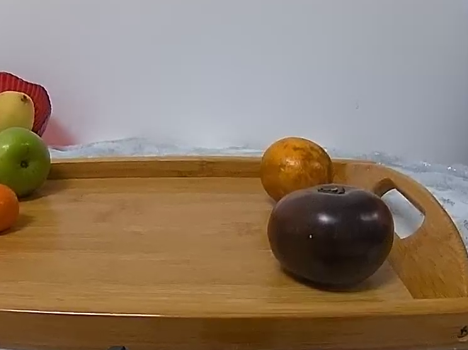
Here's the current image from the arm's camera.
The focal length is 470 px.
Question: Hey, how wide's the dark purple fruit at 327,233 (cm)?
Answer: I'd estimate 6.3 cm.

Question: How far is the dark purple fruit at 327,233 from me, looking through this camera (cm)?
Answer: 21.5 cm from the camera.

Question: Along the viewing direction, how far away is the wooden tray (cm)?
Answer: Looks like 27.0 cm.

